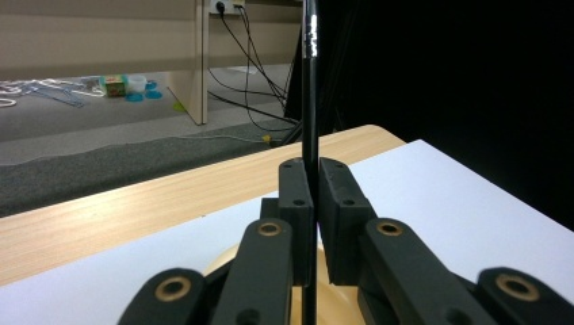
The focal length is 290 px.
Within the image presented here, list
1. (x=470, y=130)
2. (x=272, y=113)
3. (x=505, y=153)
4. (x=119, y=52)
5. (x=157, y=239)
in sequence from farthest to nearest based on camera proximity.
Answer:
1. (x=272, y=113)
2. (x=119, y=52)
3. (x=470, y=130)
4. (x=505, y=153)
5. (x=157, y=239)

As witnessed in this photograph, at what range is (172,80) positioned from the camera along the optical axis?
6.345 feet

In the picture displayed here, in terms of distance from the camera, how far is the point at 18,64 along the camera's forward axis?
1.19 metres

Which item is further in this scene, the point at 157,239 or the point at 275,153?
the point at 275,153

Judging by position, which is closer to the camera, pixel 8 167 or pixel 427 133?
pixel 427 133

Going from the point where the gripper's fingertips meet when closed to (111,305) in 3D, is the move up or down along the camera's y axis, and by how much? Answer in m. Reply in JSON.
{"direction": "down", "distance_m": 0.101}

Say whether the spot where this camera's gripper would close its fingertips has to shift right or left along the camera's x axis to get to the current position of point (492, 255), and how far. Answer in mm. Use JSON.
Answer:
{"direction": "right", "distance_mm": 219}

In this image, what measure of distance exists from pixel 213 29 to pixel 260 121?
630mm

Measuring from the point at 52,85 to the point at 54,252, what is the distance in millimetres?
2134

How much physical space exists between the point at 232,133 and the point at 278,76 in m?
0.76

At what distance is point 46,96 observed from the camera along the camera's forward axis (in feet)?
5.73

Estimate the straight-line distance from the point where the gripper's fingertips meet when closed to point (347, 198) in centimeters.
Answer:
3.2

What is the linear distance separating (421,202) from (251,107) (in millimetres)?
1754

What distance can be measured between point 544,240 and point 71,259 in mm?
525

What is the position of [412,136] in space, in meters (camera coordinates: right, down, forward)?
(0.454, -0.097, 1.065)

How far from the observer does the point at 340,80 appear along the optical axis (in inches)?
50.42

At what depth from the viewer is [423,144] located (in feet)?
1.67

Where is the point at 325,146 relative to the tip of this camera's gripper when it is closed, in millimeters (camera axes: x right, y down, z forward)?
(55, -34, 380)

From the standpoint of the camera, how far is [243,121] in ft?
6.20

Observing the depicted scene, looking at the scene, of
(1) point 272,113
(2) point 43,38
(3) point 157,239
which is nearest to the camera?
(3) point 157,239

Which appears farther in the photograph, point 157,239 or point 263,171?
point 263,171

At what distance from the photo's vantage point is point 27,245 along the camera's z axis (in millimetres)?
273

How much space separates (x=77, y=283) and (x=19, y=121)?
1.82 meters

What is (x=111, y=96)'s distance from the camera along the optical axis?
1.87m

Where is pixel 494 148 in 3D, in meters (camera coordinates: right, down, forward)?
(0.592, -0.042, 0.832)

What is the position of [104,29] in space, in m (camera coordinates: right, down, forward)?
(-0.784, -0.576, 1.254)

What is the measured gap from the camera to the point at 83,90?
1.89 meters
